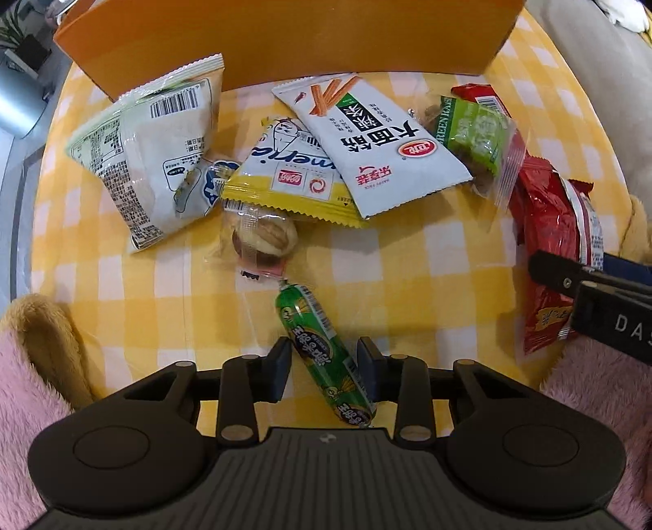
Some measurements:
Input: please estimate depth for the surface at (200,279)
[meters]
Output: roughly 0.173 m
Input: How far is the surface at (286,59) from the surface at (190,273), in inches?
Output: roughly 6.1 in
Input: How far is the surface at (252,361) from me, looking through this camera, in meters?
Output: roughly 0.103 m
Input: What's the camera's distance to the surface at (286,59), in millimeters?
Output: roughly 166 mm
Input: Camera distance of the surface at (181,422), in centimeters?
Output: roughly 5.9 cm
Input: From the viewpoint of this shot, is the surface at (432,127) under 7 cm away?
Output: no
